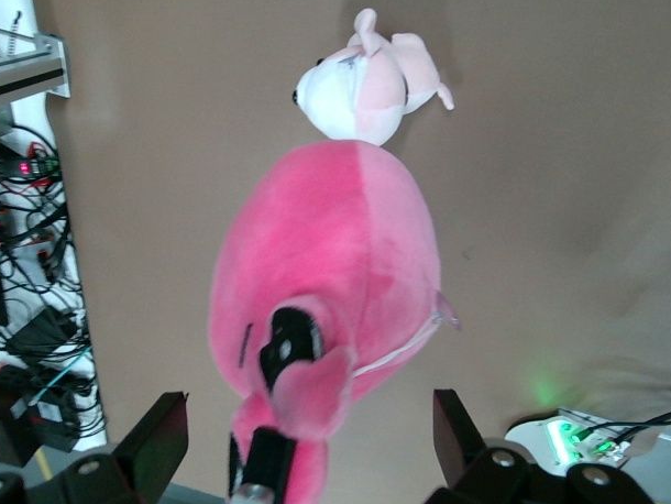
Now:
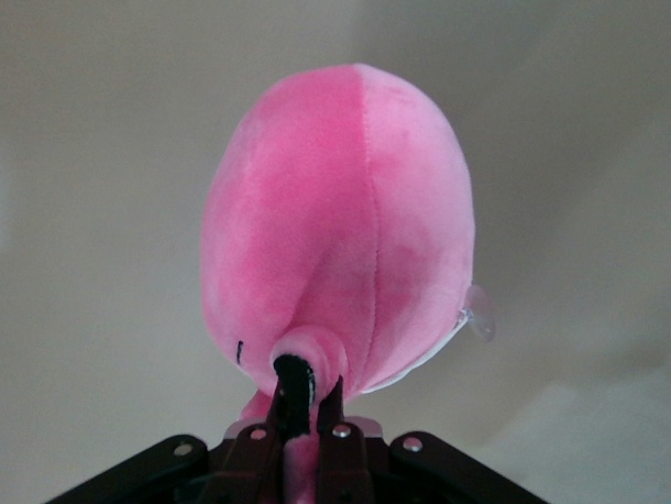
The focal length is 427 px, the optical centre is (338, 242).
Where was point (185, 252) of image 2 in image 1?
[262, 83]
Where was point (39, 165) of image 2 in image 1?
[130, 24]
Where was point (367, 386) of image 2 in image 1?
moved
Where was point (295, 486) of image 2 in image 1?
on the gripper
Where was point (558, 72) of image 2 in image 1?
out of view
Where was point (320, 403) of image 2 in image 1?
on the gripper
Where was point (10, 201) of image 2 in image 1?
[114, 69]
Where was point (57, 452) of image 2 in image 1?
[192, 326]
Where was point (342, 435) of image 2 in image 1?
on the gripper
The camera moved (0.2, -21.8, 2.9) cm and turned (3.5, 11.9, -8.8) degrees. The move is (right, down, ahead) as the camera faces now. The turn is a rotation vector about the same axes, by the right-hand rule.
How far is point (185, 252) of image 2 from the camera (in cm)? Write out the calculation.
Same point in image 1: (262, 83)
Lens distortion: small
Without the rotation = (262, 83) rotated by (-3.5, -11.9, 8.8) degrees = (194, 87)
Parallax in y = 87 − 252 = -165 px
Pixels from centre = 87 − 242 = -155 px
Depth = (focal length × move down − pixels from centre × move ahead) ÷ parallax = (427 × (-21.8) − (-155) × 2.9) ÷ (-165) = (-9308.6 − (-449.5)) ÷ (-165) = -8859.1 ÷ (-165) = 53.7 cm
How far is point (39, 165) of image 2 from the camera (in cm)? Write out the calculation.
Same point in image 1: (130, 24)
Lens distortion: small
Without the rotation = (130, 24) rotated by (-3.5, -11.9, 8.8) degrees = (56, -7)
Parallax in y = -7 − 165 = -172 px
Pixels from centre = -7 − 242 = -249 px
Depth = (focal length × move down − pixels from centre × move ahead) ÷ parallax = (427 × (-21.8) − (-249) × 2.9) ÷ (-172) = (-9308.6 − (-722.1)) ÷ (-172) = -8586.5 ÷ (-172) = 49.9 cm
